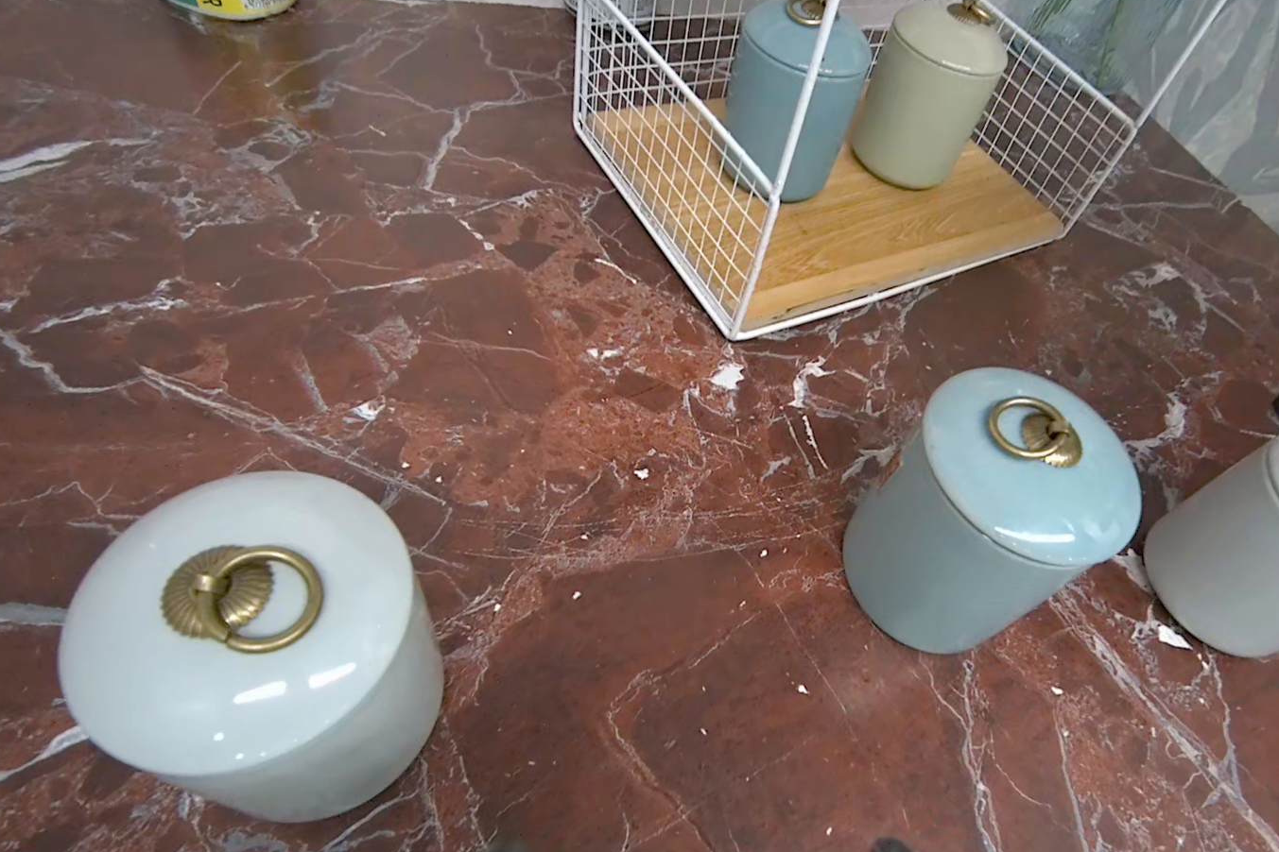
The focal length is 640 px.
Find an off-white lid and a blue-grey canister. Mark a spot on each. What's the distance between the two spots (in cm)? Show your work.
Off-white lid: at (187, 706), depth ≈ 13.7 cm
Blue-grey canister: at (1007, 501), depth ≈ 21.0 cm
Gap across the image ≈ 21.6 cm
Depth gap = 21.0 - 13.7 = 7.3 cm
Total distance = √(gap across the image² + depth gap²) = √(21.6² + 7.3²) = 22.8 cm
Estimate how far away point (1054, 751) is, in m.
0.27
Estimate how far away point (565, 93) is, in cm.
43.9
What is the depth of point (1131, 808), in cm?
25.9
